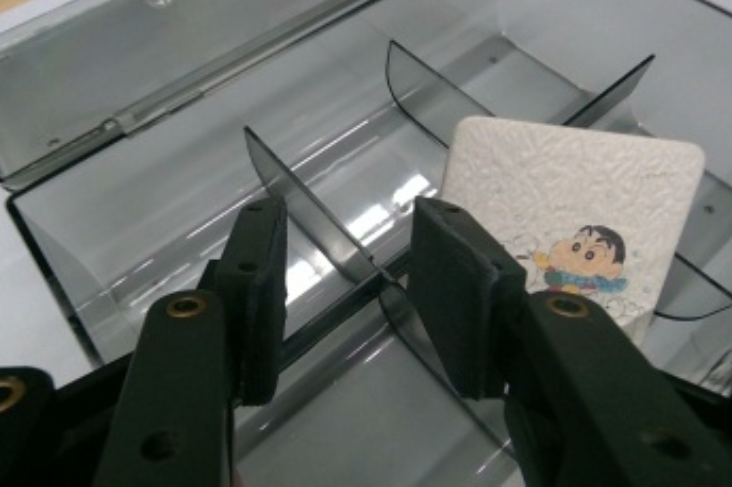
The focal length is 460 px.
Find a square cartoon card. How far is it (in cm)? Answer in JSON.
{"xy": [577, 194], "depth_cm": 10.8}
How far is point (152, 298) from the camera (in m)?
0.138
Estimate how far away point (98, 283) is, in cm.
14.0
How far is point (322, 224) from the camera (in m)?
0.130
